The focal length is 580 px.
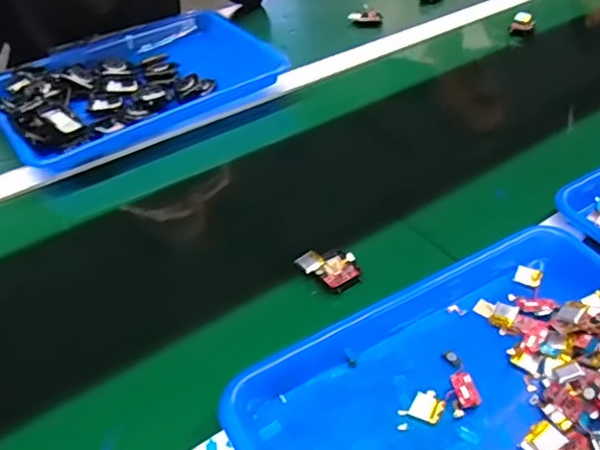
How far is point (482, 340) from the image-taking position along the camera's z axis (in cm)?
44.6

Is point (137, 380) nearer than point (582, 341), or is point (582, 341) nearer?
point (582, 341)

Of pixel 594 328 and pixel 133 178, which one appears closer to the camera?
pixel 594 328

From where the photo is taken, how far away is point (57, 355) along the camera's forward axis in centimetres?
67.9

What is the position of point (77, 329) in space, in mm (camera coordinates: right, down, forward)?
(-245, 119, 697)

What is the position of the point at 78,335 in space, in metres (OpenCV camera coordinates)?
(-0.245, 0.126, 0.699)

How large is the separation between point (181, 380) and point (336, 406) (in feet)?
0.572

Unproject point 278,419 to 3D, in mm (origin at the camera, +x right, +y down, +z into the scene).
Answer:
(-14, 139, 418)

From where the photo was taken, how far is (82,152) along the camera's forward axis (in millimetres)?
681

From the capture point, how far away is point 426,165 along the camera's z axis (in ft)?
4.864

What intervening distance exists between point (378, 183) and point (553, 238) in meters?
1.027

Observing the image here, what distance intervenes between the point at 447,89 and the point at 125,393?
1.094 meters

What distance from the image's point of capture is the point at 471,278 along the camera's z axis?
50.1cm

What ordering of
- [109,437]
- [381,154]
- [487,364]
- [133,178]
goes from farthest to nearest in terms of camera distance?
[381,154]
[133,178]
[109,437]
[487,364]

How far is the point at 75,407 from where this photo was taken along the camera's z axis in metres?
0.498

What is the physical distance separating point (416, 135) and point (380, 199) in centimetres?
19.2

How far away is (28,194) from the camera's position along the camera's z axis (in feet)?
2.315

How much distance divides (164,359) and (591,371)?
358 mm

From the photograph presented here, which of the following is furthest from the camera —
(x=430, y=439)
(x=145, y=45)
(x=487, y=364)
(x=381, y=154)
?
(x=381, y=154)

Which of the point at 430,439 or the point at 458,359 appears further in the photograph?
the point at 458,359

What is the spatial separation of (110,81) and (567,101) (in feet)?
3.627

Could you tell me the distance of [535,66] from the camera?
1.355 meters

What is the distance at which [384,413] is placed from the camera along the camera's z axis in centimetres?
41.0
